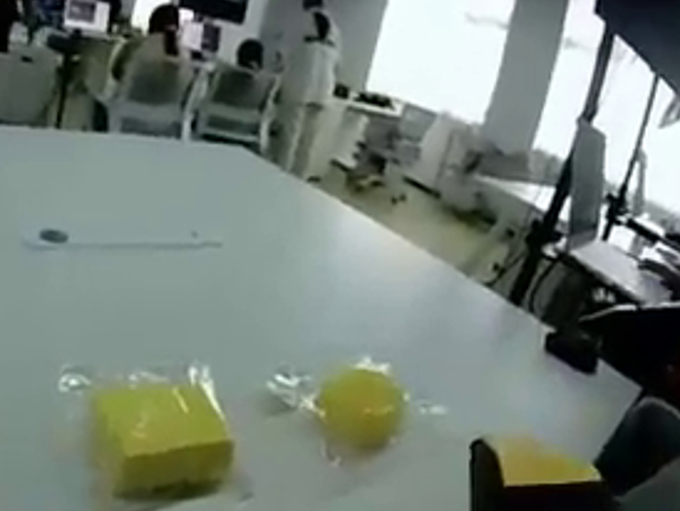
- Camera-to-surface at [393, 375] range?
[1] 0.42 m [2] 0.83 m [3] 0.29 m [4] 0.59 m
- 4
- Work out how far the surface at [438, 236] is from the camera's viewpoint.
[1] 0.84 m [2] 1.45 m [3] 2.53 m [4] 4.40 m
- 4
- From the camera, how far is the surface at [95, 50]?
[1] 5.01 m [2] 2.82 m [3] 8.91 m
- 2
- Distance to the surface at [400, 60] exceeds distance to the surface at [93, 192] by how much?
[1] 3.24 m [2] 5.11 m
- 2
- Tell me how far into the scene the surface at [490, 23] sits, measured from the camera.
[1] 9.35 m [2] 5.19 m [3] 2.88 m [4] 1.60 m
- 2
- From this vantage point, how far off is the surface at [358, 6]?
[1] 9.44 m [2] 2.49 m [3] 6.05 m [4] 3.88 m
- 3
